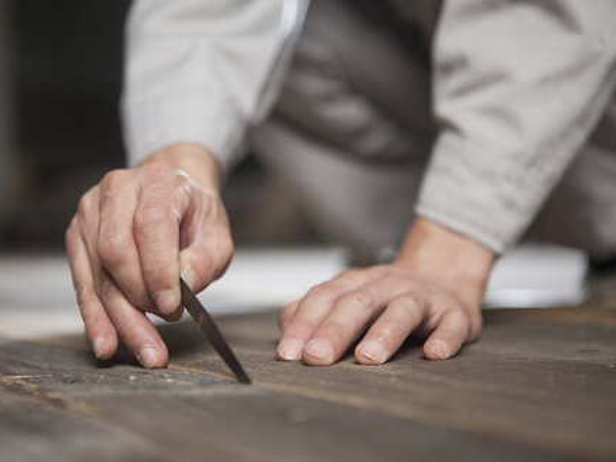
The metal blade tool at (x=211, y=331) lies at roughly 76.5 cm from the camera.
